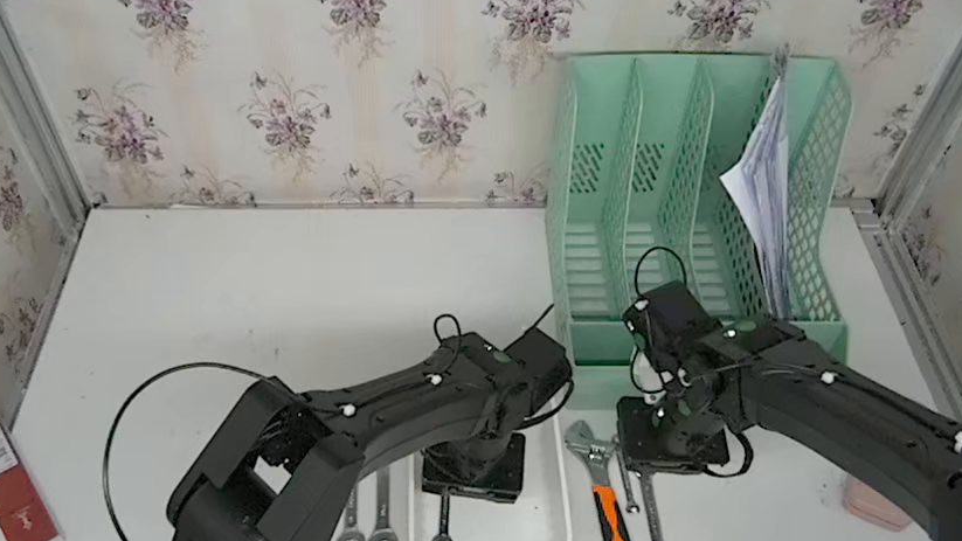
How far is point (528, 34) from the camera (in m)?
1.080
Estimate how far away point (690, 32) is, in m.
1.083
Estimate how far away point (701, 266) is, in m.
1.159
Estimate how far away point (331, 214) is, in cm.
125.4
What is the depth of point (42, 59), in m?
1.082
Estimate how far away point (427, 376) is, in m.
0.651
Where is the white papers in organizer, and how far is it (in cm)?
(759, 177), 88.3 cm
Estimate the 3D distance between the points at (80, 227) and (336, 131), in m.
0.398
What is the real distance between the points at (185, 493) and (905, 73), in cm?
101.9
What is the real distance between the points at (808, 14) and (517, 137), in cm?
39.6
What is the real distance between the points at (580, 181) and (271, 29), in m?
0.450
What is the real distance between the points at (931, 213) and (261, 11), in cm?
94.8
